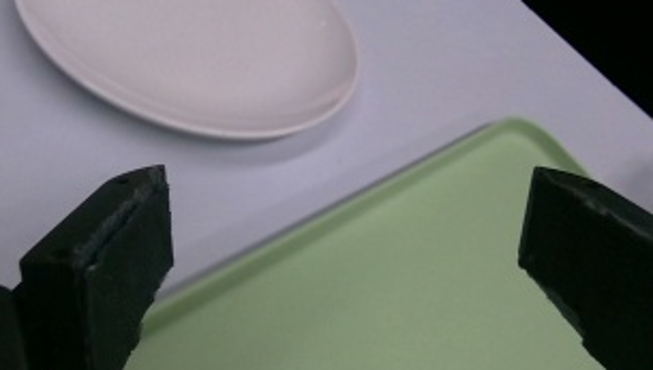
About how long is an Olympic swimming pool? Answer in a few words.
50 metres
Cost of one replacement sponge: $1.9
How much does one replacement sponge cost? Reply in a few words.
$1.9
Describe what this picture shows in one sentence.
Two dark gripper jaws reach over a green tray, with a pale round plate beside it on a light surface.
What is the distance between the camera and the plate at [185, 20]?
It's about 0.283 metres away.
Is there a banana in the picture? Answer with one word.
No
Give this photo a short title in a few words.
Gripper above a green tray
